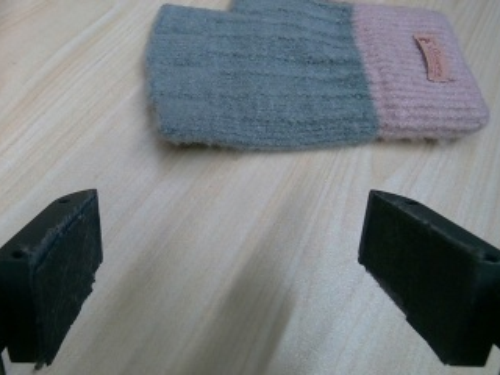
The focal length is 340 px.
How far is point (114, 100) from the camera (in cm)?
15.6
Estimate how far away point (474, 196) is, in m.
0.152
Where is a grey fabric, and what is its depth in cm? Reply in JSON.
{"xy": [258, 82], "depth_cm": 15.4}
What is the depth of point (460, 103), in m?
0.153
